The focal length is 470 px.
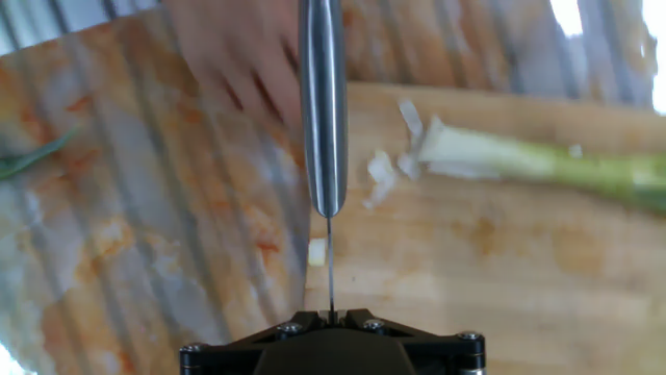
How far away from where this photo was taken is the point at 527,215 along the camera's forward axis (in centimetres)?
36.3

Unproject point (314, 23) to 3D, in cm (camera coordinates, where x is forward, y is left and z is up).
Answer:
(14.8, 0.7, 5.4)

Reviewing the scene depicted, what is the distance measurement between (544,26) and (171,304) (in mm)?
370

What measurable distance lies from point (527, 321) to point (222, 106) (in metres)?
0.29

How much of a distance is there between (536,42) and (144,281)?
1.199 feet

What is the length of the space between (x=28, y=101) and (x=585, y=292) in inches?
18.25

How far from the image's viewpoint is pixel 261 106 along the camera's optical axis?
1.215 feet

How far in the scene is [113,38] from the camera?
0.36 metres

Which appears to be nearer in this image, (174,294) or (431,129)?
(431,129)

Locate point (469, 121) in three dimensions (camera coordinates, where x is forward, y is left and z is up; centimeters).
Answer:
(35.7, -10.1, 5.5)

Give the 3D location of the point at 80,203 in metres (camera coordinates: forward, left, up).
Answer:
(0.380, 0.206, -0.008)

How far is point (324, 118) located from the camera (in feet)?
0.51

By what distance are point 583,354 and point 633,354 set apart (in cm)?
4.2

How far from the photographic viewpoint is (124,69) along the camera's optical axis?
14.47 inches

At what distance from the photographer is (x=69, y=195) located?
379 millimetres

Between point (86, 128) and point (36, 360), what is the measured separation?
0.657ft

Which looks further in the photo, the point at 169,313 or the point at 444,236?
the point at 169,313

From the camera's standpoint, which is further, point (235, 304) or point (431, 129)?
point (235, 304)

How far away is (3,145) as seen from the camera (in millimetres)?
374

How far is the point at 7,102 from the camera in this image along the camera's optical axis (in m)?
0.37

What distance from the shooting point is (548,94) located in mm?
369
